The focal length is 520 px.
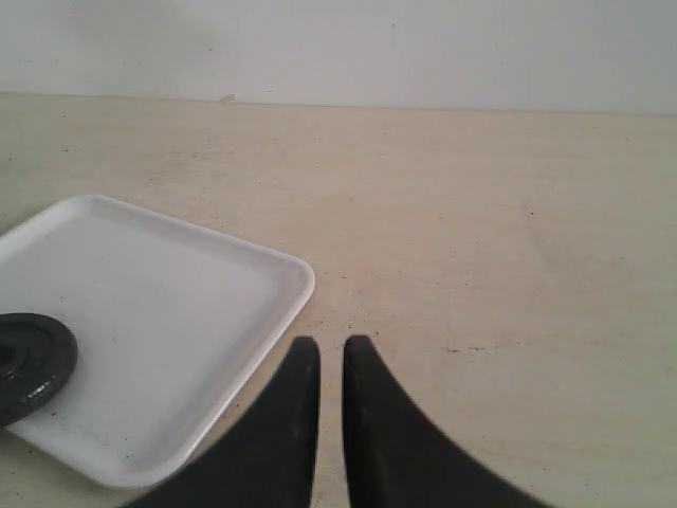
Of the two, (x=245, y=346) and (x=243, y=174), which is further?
(x=243, y=174)

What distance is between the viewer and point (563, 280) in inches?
15.62

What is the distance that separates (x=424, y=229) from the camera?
0.455 m

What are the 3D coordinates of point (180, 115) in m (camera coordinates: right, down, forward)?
(-0.200, -0.148, 0.672)

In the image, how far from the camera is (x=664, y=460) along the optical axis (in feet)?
0.914

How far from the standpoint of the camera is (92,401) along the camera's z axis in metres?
0.313

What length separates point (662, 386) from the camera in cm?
31.8

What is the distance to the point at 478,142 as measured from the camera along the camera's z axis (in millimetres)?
593

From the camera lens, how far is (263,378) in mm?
324

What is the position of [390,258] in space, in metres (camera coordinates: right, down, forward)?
(0.044, 0.022, 0.421)

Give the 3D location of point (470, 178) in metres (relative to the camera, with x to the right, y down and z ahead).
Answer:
(0.134, -0.053, 0.526)

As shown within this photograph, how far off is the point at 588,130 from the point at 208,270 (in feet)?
1.531

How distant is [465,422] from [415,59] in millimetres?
464

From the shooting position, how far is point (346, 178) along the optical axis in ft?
1.744

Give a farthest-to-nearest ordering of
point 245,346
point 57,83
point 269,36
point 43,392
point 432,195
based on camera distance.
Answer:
point 57,83
point 269,36
point 432,195
point 245,346
point 43,392

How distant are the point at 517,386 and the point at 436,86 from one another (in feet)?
1.423

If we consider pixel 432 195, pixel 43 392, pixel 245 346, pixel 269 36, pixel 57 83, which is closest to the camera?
pixel 43 392

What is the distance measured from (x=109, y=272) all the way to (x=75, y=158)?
0.750ft

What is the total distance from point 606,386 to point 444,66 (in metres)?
0.435

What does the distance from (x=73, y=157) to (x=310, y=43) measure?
30.4 centimetres

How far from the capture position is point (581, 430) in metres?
0.294

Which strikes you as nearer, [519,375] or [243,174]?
[519,375]

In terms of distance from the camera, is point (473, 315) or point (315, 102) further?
point (315, 102)
